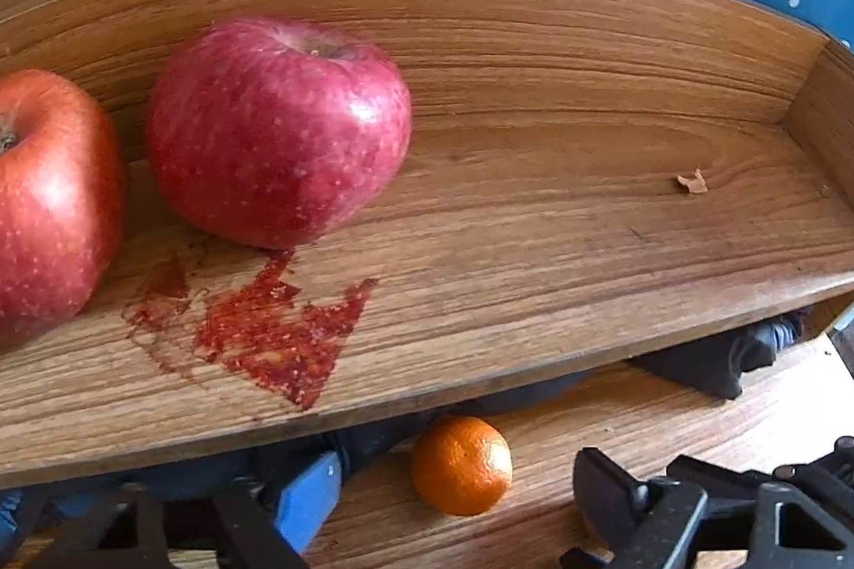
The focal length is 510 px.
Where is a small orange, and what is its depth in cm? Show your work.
Location: (462, 464)
Endpoints: (411, 466), (513, 466)
Size in pixels = 513 - 411 = 102 px
True size ≈ 3.3 cm
Distance = focal length · true size / size in pixels = 510 · 3.3 / 102 = 16.5 cm
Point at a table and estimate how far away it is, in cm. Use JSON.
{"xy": [660, 427], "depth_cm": 20.1}
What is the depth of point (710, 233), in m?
0.170
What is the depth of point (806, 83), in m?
0.208
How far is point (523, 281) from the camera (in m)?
0.144
